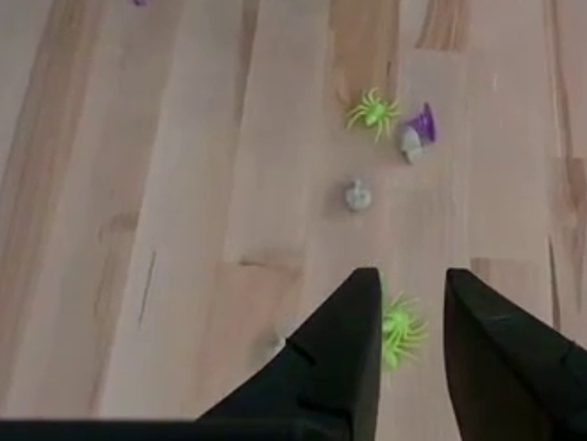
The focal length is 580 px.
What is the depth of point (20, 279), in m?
0.291
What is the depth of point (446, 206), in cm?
31.8
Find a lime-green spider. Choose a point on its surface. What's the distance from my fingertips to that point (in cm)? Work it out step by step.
Where the fingertips would meet: pixel (423, 301), depth ≈ 10.9 cm
Lime-green spider: pixel (398, 329), depth ≈ 28.9 cm
Ahead = object depth - fingertip depth = 28.9 - 10.9 = 18.0 cm
Right of the fingertips ≈ 0.5 cm
Down from the fingertips ≈ 4.5 cm
Straight-line distance = √(ahead² + right² + down²) = √(18.0² + 0.5² + 4.5²) = 18.6 cm
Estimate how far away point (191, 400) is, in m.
0.276
